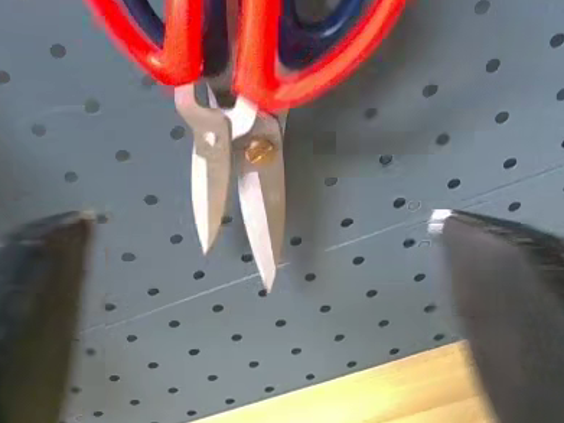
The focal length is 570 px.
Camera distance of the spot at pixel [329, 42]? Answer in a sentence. From where the picture was taken, the spot at pixel [329, 42] is about 16.9 centimetres away.
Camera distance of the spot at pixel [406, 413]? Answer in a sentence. From where the picture was taken, the spot at pixel [406, 413] is about 30.6 centimetres away.
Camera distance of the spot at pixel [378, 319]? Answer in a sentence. From where the picture was taken, the spot at pixel [378, 319] is about 30.9 centimetres away.
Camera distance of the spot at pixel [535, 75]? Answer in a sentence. From where the picture was taken, the spot at pixel [535, 75] is about 23.0 centimetres away.
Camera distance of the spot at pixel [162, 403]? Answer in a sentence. From where the picture was taken, the spot at pixel [162, 403] is about 33.8 centimetres away.
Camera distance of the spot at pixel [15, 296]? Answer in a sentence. From where the picture was taken, the spot at pixel [15, 296] is about 7.0 centimetres away.
